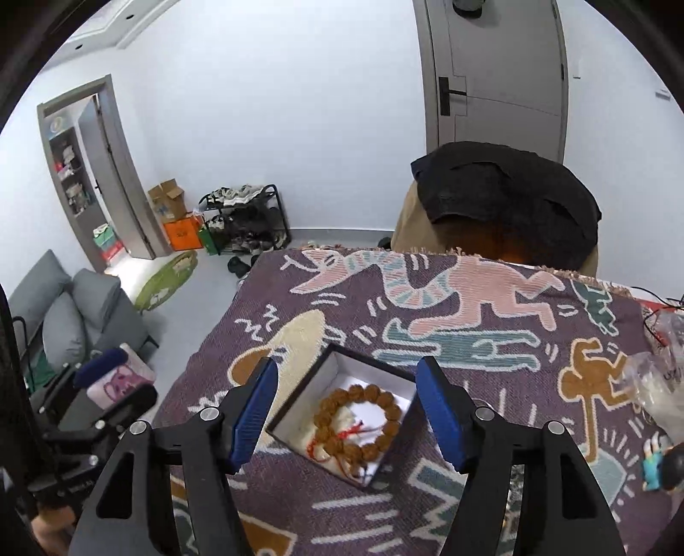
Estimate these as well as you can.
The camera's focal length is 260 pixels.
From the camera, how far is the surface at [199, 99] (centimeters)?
129.6 centimeters or so.

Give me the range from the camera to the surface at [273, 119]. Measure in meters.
The depth is 1.378 meters.

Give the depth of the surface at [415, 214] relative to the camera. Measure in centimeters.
The depth is 55.1 centimeters.

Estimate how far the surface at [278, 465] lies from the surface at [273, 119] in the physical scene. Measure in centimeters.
178.1 centimeters or so.

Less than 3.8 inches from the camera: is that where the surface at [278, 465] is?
no

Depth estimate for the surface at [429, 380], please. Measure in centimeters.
Approximately 10.1 centimeters.

